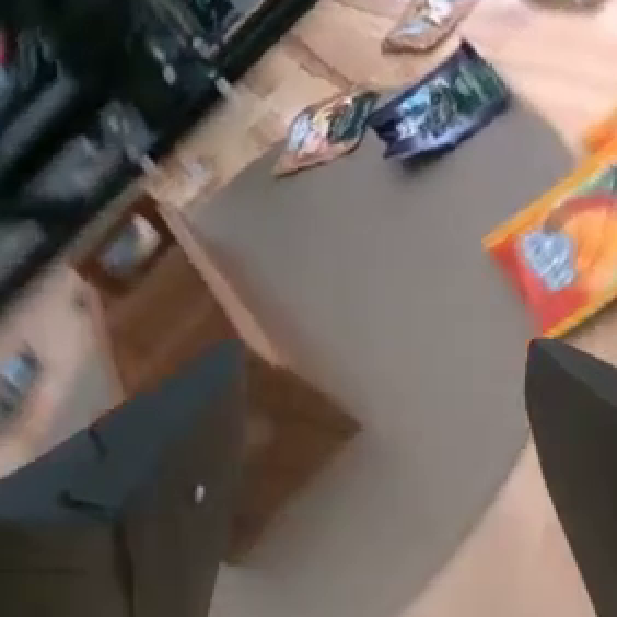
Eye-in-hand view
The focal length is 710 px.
- Measure the width of the dark sachet at (436, 112) from the image.
- 7.4 centimeters.
- What's the depth to the dark sachet at (436, 112)?
- 39.1 centimeters.
